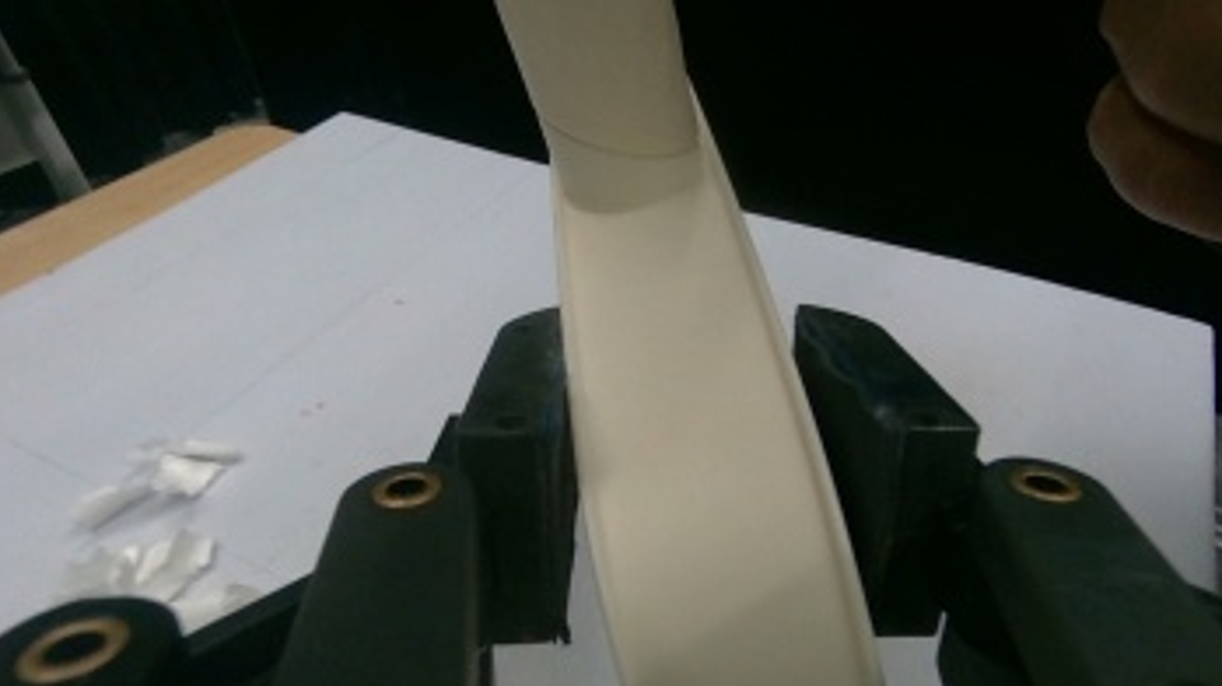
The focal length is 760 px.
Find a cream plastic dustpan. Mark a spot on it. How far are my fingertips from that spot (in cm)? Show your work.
Where the fingertips would meet: pixel (678, 387), depth ~ 10.8 cm
Cream plastic dustpan: pixel (733, 607), depth ~ 7.9 cm
Forward = object depth - fingertip depth = 7.9 - 10.8 = -2.9 cm
Right of the fingertips ~ 0.4 cm
Down from the fingertips ~ 2.4 cm
Total distance = sqrt(forward**2 + right**2 + down**2) = sqrt((-2.9)**2 + 0.4**2 + 2.4**2) = 3.8 cm
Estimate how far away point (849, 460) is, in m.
0.092
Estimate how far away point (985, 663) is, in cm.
7.5
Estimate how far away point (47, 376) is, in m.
0.307
